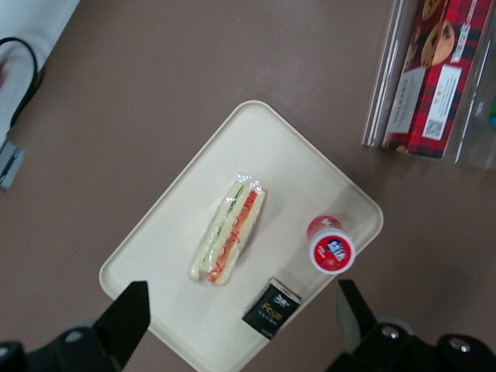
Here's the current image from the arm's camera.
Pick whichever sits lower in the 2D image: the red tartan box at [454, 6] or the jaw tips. The jaw tips
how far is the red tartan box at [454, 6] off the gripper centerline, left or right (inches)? Right 7.6in
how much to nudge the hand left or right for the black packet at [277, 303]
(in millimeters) Right 25mm
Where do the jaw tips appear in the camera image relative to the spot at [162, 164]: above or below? Below
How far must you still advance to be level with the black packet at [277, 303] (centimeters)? 27.9cm
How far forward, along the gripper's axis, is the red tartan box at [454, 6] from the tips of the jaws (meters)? 0.183m
